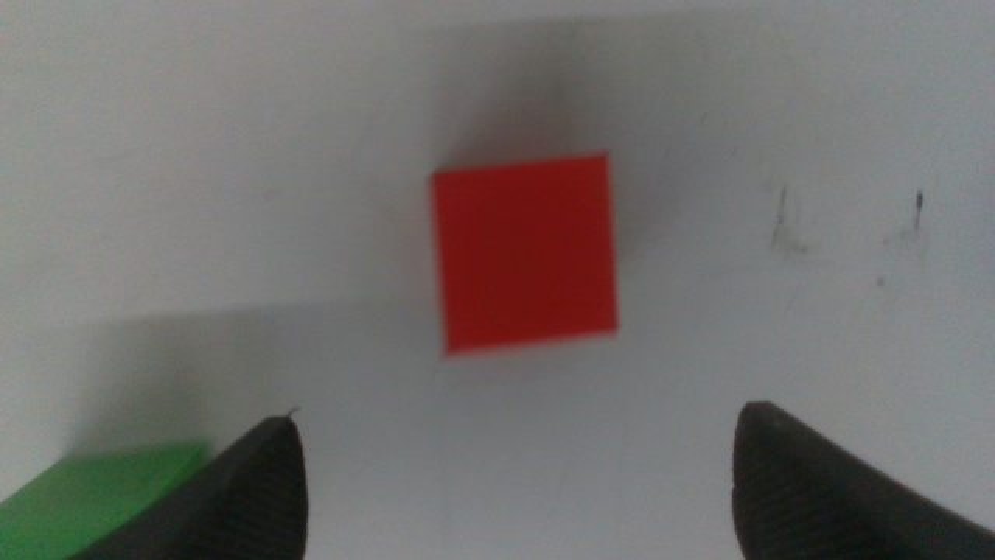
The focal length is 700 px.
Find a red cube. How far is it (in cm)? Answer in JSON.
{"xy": [523, 215], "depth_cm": 20.5}
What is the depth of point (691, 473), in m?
0.253
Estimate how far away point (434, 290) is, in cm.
23.6
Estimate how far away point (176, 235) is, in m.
0.228
